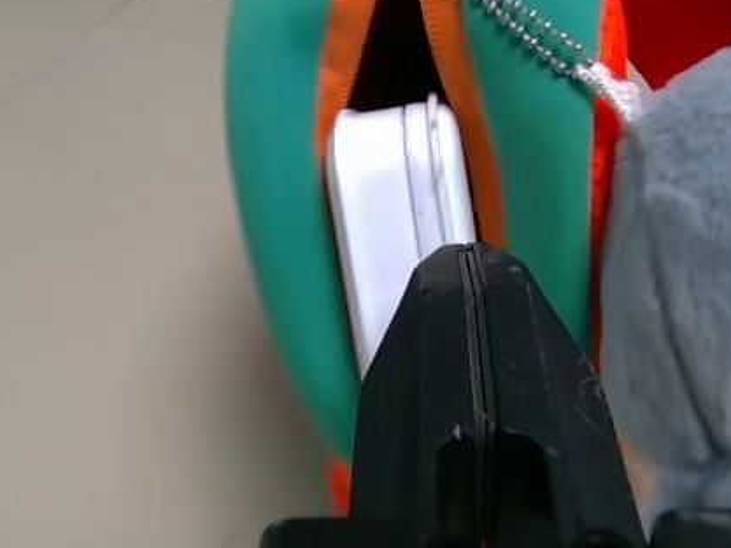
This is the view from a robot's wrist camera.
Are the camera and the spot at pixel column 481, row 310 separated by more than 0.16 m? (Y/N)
N

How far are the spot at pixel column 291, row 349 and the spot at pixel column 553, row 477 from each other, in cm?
roughly 9.8 cm

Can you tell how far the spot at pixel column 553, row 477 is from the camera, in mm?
roughly 74 mm

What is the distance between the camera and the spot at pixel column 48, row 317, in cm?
roughly 37.6 cm

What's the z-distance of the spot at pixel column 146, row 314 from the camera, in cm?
roughly 38.0 cm

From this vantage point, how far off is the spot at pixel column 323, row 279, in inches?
roughly 6.4 in

